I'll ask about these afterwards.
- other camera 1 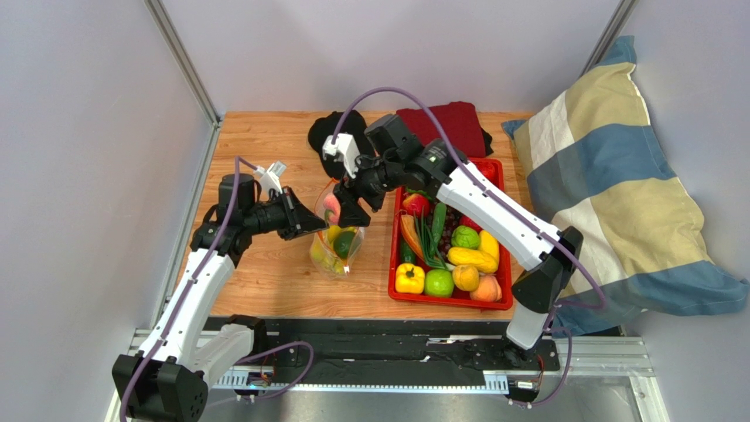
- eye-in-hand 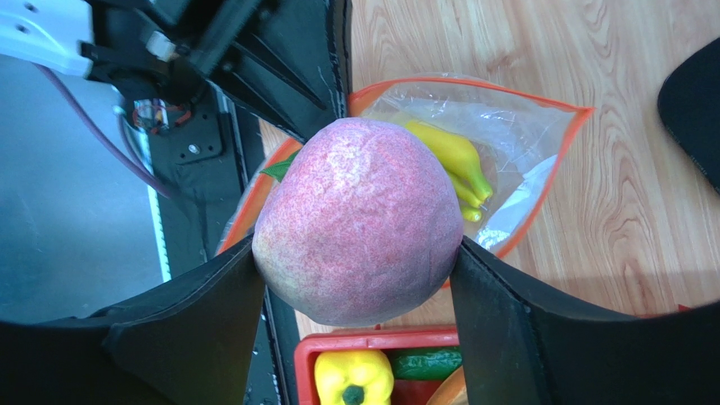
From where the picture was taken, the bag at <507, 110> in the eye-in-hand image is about 38.3 cm away.
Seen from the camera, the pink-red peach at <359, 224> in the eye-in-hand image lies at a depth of 10.9 cm.
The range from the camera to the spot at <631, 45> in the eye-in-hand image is 35.9 cm.
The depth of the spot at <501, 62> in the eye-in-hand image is 38.4 cm.
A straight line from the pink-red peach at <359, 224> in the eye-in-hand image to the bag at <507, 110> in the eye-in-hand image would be 33.3 cm long.
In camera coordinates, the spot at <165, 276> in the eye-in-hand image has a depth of 46.1 cm.
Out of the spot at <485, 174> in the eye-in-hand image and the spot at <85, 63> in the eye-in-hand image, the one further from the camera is the spot at <485, 174> in the eye-in-hand image.
